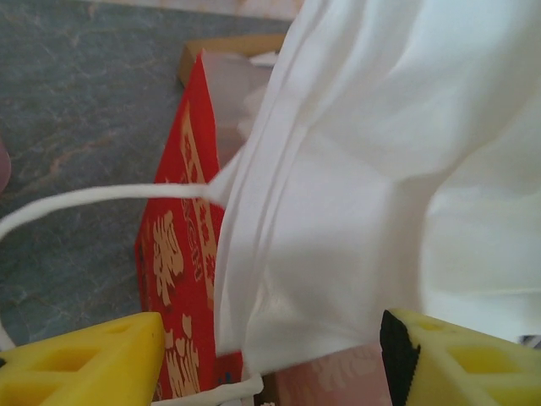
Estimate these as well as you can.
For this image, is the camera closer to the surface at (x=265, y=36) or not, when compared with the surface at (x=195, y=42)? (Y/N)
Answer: N
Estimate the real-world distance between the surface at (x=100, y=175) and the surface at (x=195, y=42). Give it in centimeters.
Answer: approx. 22.7 cm
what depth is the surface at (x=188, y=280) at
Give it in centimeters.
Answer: approx. 18.9 cm
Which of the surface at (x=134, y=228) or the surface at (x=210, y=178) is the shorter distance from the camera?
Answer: the surface at (x=210, y=178)
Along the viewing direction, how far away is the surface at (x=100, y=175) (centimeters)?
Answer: approx. 38.3 cm
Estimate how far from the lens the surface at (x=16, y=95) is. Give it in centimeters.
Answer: approx. 38.4 cm
